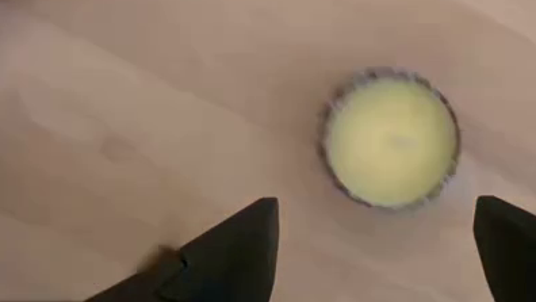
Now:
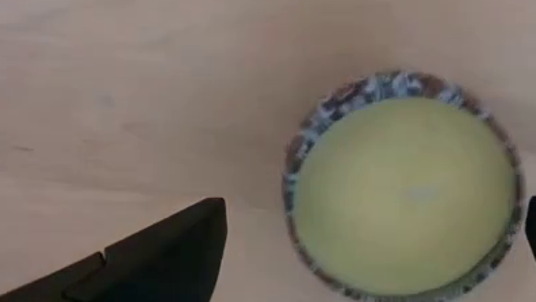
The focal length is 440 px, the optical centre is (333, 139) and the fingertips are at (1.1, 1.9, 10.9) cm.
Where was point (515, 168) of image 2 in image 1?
[457, 140]
